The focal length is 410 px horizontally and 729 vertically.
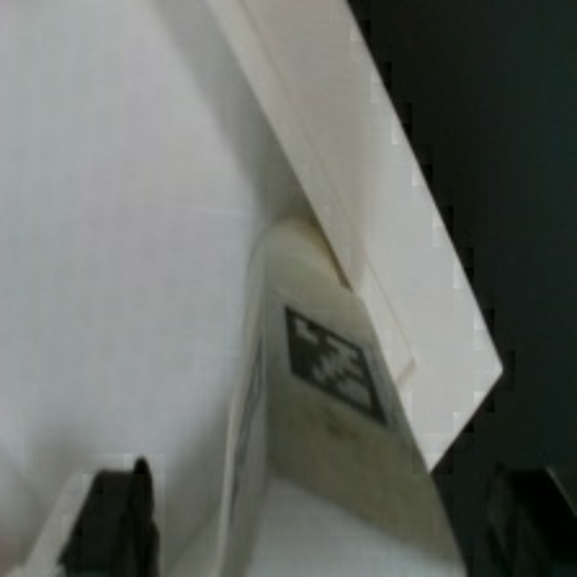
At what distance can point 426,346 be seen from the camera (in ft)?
0.416

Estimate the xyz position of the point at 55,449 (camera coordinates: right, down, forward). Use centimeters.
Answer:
(-9.0, 3.5, 15.5)

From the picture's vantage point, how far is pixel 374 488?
0.065 metres

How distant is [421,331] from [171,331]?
3.43 inches

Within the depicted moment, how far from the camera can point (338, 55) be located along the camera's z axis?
109 millimetres

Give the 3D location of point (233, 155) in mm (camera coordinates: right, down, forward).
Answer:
(-20, -25, 138)

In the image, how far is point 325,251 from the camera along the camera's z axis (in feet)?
0.452

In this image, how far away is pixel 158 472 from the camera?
159 mm

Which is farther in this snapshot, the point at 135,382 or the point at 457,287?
the point at 135,382

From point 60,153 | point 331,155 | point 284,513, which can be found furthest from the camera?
point 60,153

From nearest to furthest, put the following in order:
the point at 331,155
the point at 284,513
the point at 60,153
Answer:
the point at 284,513, the point at 331,155, the point at 60,153

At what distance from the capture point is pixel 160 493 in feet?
0.526

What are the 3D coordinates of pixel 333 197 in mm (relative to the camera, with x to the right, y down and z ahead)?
(12, -14, 116)

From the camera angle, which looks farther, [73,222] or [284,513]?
[73,222]

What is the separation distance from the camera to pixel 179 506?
0.530ft

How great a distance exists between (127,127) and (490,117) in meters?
0.124

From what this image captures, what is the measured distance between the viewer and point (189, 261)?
144 mm

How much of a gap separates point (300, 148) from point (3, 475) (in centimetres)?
13.6

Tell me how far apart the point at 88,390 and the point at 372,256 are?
0.107 metres

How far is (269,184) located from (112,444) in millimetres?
82

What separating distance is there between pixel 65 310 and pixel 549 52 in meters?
0.176

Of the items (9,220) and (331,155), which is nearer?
(331,155)

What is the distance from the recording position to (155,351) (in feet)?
0.491
